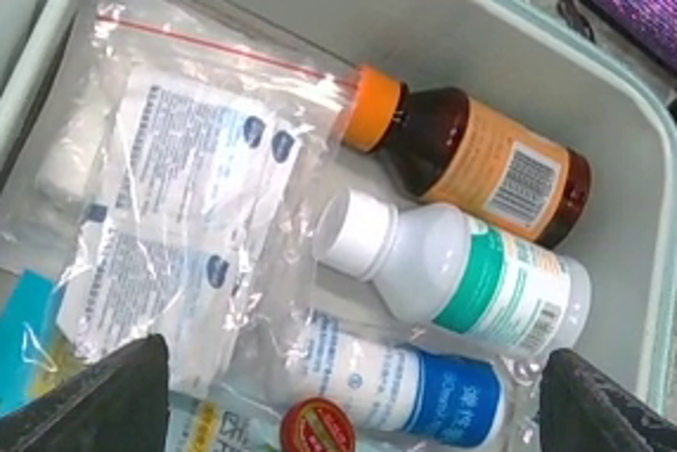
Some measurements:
Tip to tip, the brown bottle located at (465, 157) measures about 4 inches.
The camera's distance to the brown bottle located at (465, 157) comes out to 13 inches.
The blue-labelled bottle located at (394, 386) sits 12 inches from the camera.
Along the camera's viewing axis, the white bottle located at (465, 273) is 13 inches out.
